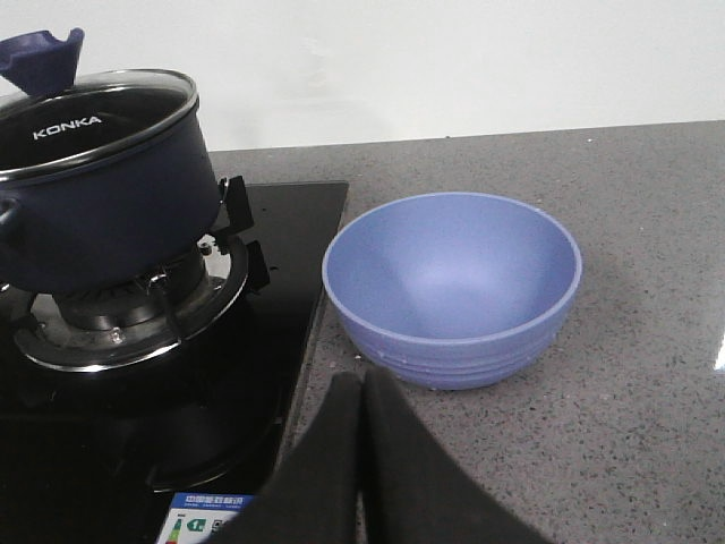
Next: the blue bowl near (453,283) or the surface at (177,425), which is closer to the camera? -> I'd say the surface at (177,425).
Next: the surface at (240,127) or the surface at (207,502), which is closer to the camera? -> I'd say the surface at (207,502).
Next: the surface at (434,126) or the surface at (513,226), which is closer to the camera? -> I'd say the surface at (513,226).
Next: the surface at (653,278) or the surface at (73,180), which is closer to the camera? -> I'd say the surface at (73,180).
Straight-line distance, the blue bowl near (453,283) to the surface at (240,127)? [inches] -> Around 14.5 inches.
